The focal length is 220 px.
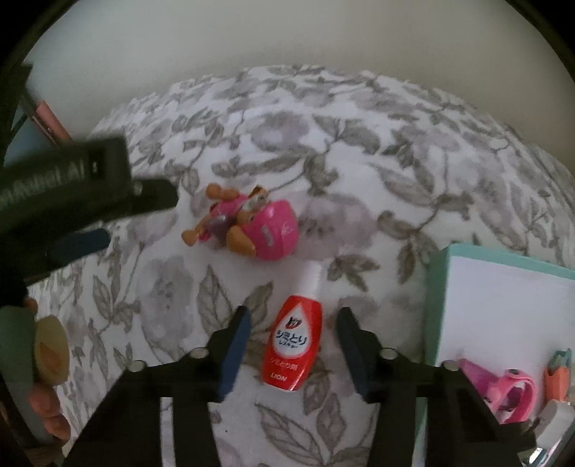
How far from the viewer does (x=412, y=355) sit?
108mm

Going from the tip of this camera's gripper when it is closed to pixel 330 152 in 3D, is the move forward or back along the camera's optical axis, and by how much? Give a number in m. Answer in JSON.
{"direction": "forward", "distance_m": 0.040}

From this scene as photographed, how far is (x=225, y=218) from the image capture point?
0.132m

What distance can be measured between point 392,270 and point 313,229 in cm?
5.9

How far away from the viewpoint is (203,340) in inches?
5.12

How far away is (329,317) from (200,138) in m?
0.225

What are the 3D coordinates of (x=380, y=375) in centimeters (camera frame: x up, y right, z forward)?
(-4.3, 3.1, 6.5)

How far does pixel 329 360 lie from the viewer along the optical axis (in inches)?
4.58

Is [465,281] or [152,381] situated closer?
[152,381]

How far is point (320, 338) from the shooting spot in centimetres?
11.3

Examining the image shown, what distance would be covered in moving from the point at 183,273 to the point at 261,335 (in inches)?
2.95

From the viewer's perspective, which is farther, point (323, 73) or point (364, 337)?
point (323, 73)

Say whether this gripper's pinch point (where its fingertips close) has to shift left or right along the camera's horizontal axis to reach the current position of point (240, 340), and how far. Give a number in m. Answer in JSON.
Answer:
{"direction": "left", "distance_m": 0.025}

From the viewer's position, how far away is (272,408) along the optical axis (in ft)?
0.358

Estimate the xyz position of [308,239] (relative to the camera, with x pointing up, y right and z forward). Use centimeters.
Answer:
(0.9, 1.1, 14.5)

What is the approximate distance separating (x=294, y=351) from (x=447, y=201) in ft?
0.509

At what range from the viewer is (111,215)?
6.5 cm

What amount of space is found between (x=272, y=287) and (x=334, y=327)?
0.045m

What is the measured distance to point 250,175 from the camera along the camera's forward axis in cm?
17.3

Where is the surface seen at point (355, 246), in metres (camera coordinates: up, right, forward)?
(0.005, 0.041, 0.139)

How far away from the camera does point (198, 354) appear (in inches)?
2.96

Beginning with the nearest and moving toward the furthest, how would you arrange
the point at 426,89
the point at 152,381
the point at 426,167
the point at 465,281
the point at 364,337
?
the point at 152,381
the point at 364,337
the point at 465,281
the point at 426,167
the point at 426,89

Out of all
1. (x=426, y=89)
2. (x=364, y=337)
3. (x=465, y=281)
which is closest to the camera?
(x=364, y=337)

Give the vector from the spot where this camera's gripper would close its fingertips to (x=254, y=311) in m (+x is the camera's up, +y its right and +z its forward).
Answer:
(0.000, -0.024, 0.004)

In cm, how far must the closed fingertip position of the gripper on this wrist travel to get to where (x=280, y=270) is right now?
2.9

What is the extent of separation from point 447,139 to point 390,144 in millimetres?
79

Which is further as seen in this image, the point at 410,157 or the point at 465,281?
the point at 410,157
